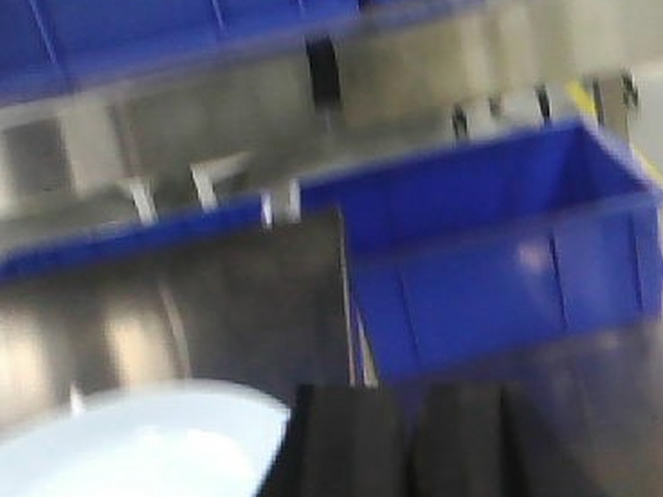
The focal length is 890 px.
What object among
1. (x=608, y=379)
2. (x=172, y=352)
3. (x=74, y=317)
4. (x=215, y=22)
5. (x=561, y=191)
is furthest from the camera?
(x=561, y=191)

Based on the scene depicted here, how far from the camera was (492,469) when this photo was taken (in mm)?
97

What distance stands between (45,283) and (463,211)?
85.8 cm

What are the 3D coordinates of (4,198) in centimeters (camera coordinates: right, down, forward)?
(-20.8, -3.3, 59.9)

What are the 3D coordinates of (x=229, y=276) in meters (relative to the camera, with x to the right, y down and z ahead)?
(-0.059, 0.016, 0.537)

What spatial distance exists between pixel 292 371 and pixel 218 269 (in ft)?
0.456

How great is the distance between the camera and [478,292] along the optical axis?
3.669ft

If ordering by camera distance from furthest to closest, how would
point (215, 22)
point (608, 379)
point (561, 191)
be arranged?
point (561, 191)
point (608, 379)
point (215, 22)

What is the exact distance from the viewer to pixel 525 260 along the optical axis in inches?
43.35

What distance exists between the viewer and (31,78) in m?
0.726

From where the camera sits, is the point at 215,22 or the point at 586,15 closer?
the point at 586,15

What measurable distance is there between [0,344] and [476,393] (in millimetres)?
474

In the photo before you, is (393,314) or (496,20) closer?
(496,20)

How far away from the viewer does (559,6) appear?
547mm

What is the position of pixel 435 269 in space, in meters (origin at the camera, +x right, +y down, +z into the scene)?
(0.128, 0.025, 1.105)

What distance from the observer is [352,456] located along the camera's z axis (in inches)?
3.89

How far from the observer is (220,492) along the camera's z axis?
344 millimetres

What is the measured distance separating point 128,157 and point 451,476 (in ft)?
1.714

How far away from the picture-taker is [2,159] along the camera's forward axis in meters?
0.595

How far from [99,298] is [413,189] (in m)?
0.844

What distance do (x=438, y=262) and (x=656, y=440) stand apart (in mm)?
323

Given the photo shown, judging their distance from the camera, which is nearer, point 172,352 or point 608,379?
point 172,352

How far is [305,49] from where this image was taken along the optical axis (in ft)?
1.856
